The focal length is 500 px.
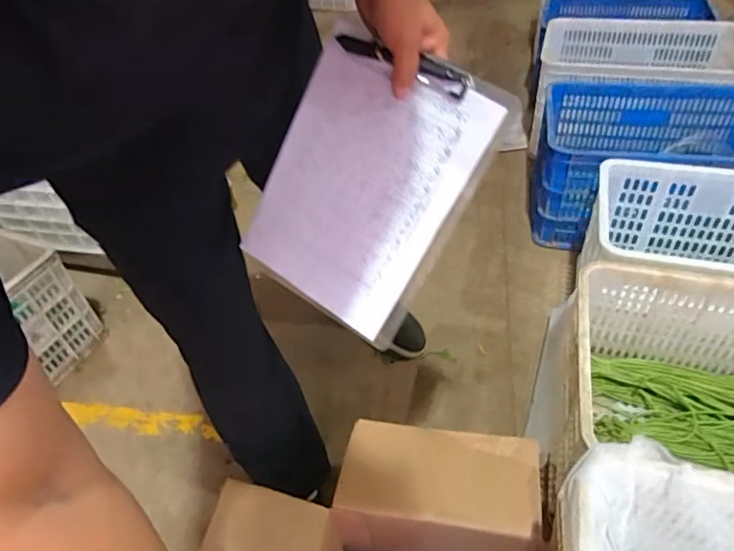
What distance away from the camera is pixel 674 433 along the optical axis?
39.90 inches

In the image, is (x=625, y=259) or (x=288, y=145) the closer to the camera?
(x=288, y=145)

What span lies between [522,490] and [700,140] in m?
1.41

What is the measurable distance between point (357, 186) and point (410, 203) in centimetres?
6.6

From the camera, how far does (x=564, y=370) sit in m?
1.01

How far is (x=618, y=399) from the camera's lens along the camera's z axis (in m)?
1.11

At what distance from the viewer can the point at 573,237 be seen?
4.746 feet

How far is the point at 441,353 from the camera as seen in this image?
49.36 inches

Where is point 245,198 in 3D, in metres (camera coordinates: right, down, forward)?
(-0.191, -0.121, 0.796)

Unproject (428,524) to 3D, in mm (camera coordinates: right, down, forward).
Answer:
(86, 350, 709)

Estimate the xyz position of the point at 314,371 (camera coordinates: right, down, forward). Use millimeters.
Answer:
(-126, 232, 1219)

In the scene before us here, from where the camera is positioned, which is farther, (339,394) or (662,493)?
(339,394)

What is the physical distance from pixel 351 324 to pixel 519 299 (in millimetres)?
874

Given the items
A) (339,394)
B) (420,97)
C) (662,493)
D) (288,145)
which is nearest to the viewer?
(420,97)

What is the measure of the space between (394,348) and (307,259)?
70.4 cm

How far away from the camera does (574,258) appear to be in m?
1.43

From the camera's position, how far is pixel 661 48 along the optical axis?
192.5 cm

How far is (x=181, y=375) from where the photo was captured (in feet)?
4.21

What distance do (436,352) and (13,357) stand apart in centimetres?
108.0

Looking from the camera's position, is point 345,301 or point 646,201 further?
point 646,201

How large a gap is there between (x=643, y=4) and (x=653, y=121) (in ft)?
3.06

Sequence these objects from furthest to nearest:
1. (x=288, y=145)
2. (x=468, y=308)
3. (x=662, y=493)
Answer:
(x=468, y=308) > (x=662, y=493) > (x=288, y=145)

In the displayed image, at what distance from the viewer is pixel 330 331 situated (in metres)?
1.29
